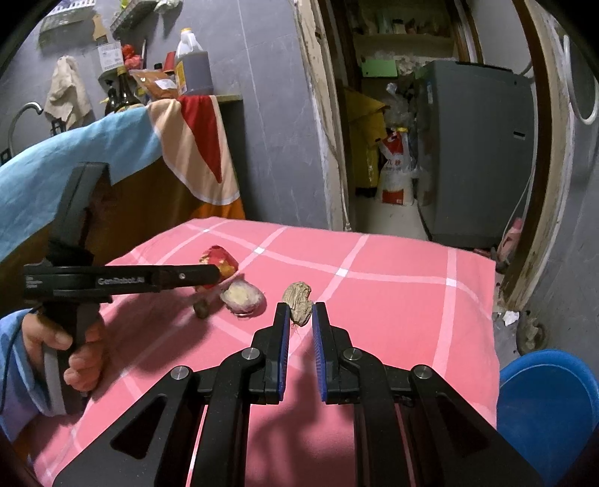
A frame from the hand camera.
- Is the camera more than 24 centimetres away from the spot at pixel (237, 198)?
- Yep
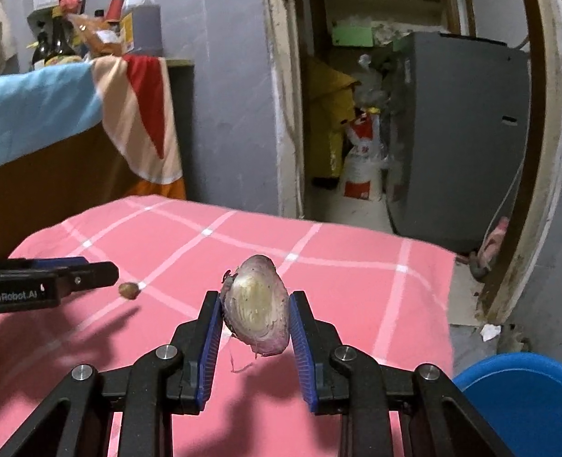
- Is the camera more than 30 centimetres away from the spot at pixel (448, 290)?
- Nope
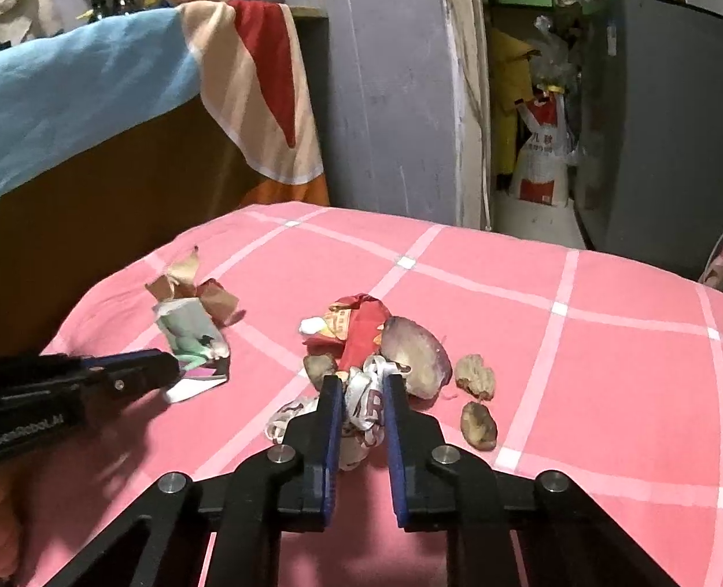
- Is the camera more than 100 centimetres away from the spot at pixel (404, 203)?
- Nope
